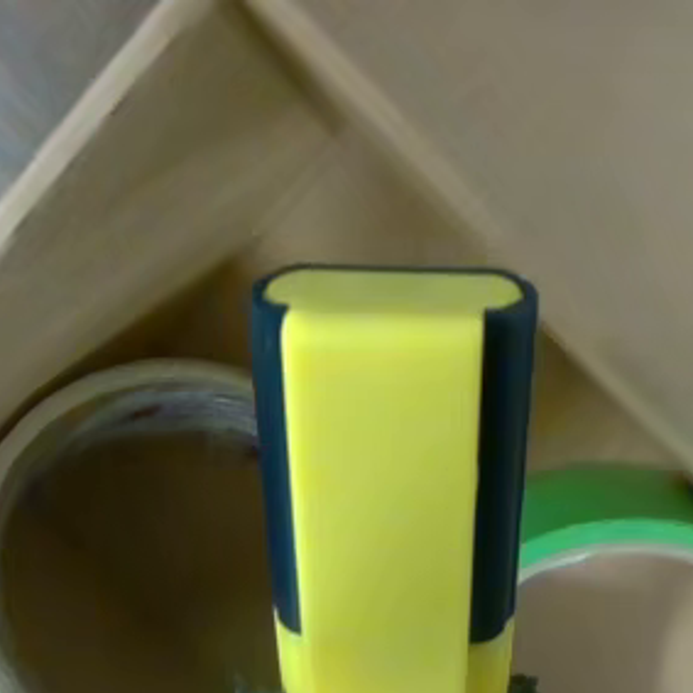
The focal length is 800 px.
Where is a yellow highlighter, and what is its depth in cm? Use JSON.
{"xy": [390, 346], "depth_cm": 6.0}
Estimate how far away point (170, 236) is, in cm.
15.1
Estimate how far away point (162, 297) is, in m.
0.18
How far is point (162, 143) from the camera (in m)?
0.12
